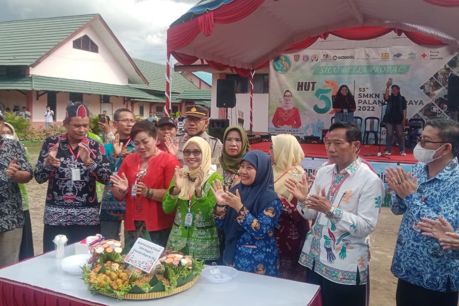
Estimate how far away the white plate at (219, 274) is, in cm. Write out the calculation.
Opposite edges: (201, 273), (237, 275)
Physical size ≈ 20.0 cm
Size in the image = √((237 - 201)² + (275 - 273)²) = 36 px
Focal length ≈ 380 px
Distance = focal length × physical size / size in the image = 380 × 20.0 / 36 = 211.1 cm
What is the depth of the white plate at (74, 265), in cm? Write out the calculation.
Opposite edges: (60, 263), (87, 263)
Physical size ≈ 15.2 cm
Size in the image = 87 - 60 = 27 px
Distance = focal length × physical size / size in the image = 380 × 15.2 / 27 = 213.9 cm
